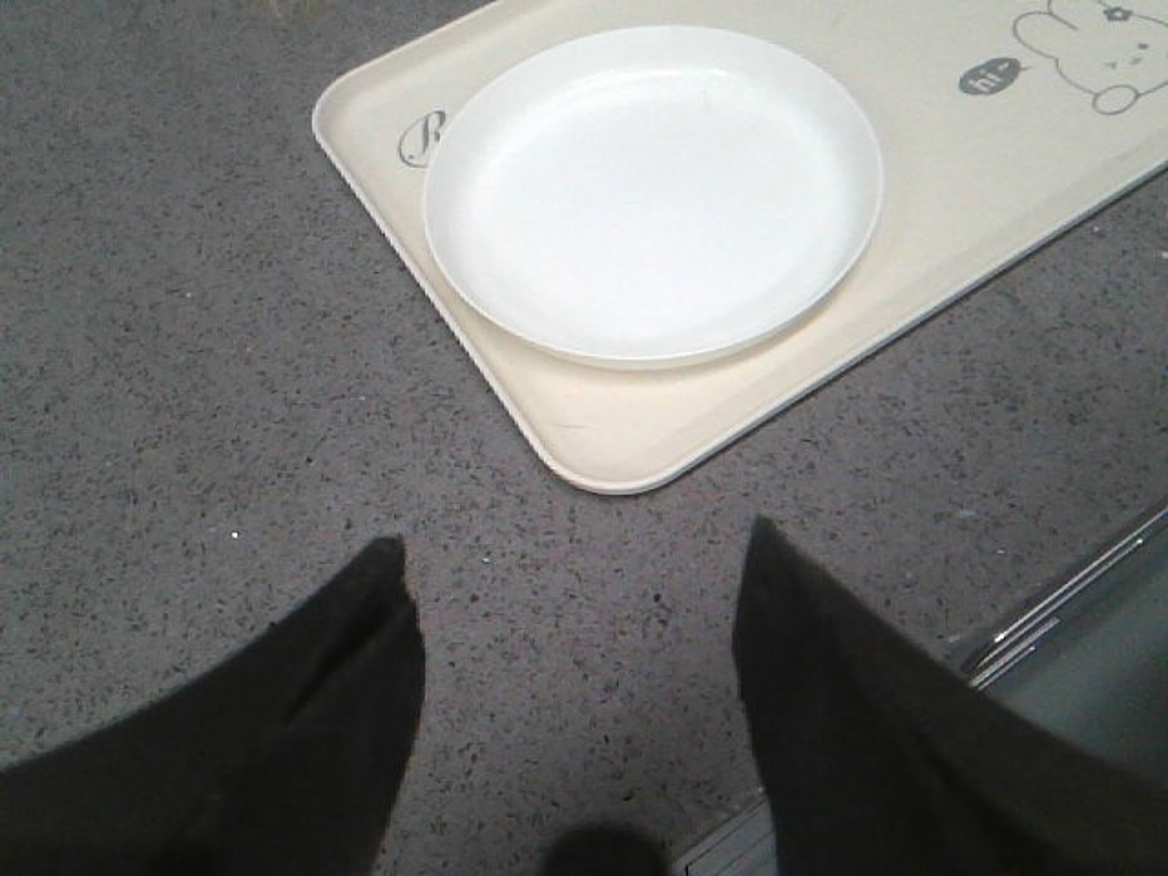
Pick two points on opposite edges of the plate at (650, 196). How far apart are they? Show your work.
Actual span ≈ 18.2 cm
Opposite edges: (426, 197), (880, 197)
Apparent span = 880 − 426 = 454 px
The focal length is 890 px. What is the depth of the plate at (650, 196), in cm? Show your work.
Distance = focal length × actual span / apparent span = 890 × 18.2 / 454 = 35.7 cm
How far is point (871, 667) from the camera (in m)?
0.084
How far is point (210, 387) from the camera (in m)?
0.355
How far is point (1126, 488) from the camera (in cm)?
29.0
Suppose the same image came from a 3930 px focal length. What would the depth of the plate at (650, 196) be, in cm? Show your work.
Distance = focal length × actual span / apparent span = 3930 × 18.2 / 454 = 157.5 cm
